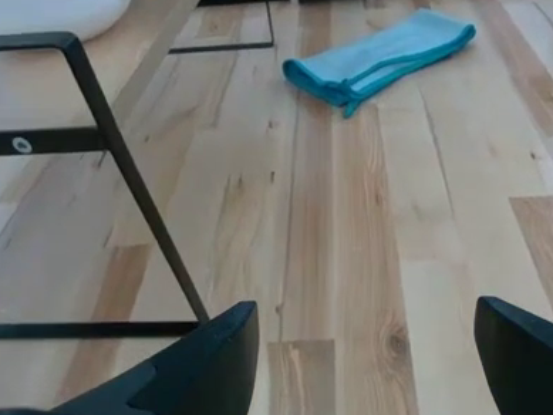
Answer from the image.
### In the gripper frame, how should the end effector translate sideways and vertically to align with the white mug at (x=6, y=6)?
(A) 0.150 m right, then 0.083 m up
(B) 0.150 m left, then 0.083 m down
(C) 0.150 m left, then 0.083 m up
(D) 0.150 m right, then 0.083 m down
C

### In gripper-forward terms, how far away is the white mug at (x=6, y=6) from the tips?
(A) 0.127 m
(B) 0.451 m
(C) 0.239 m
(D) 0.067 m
A

